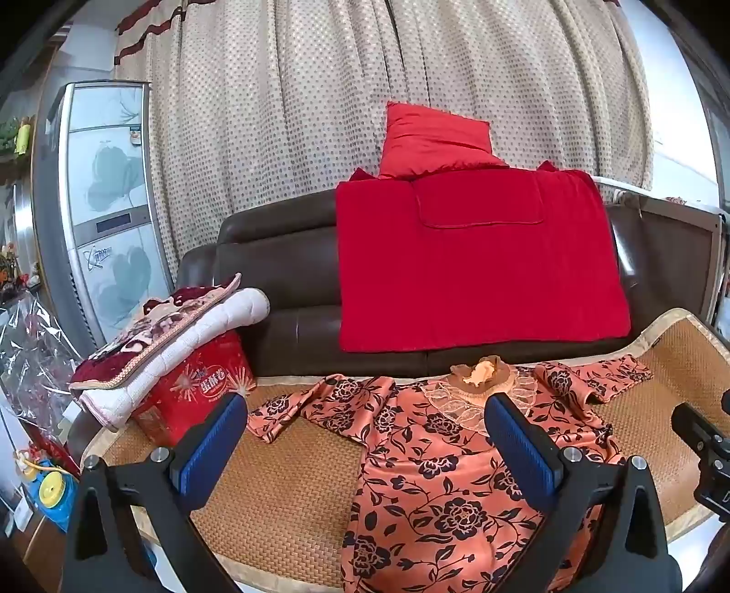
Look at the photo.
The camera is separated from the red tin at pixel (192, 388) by 47.6cm.
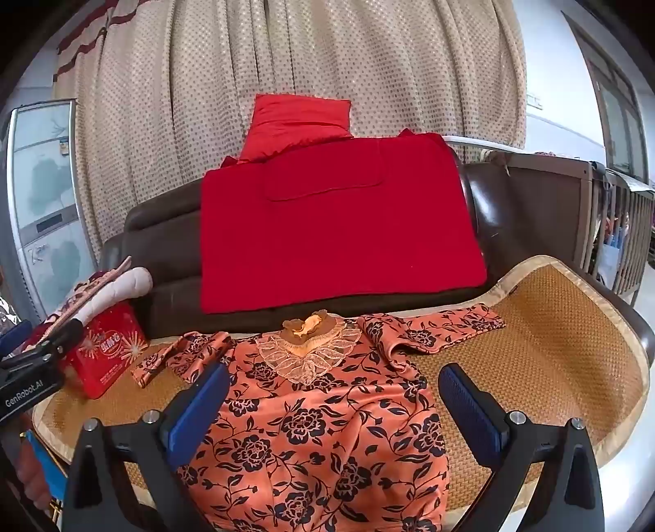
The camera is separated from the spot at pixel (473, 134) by 88.1cm.
